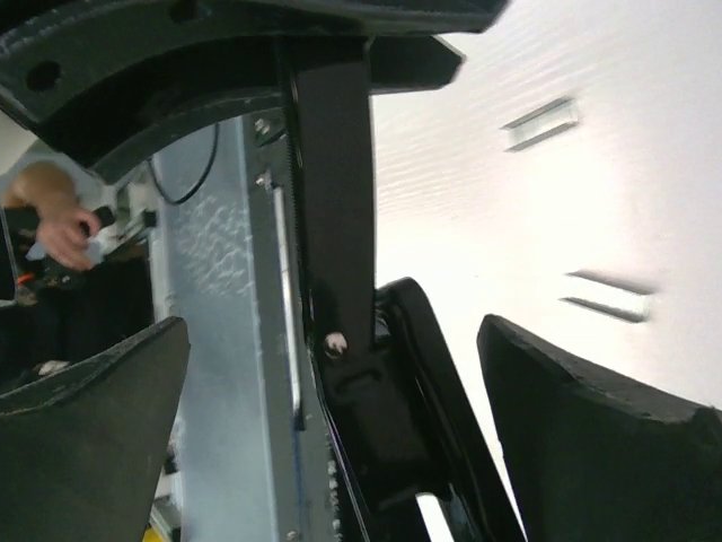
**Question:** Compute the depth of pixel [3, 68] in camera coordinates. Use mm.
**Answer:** 87

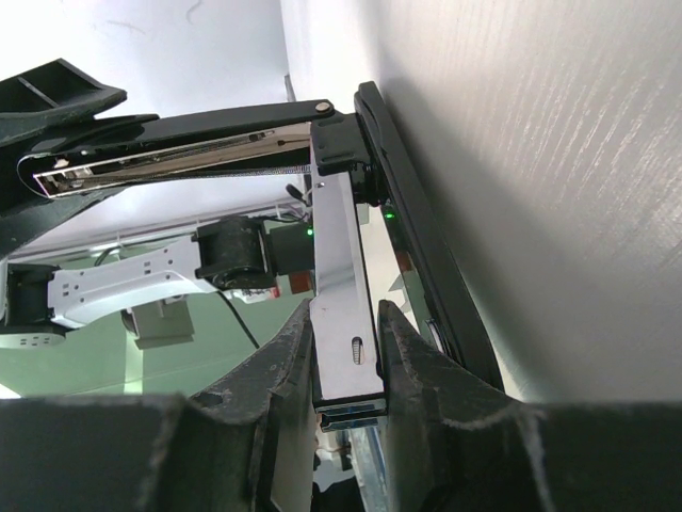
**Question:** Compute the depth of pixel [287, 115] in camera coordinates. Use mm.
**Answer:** 204

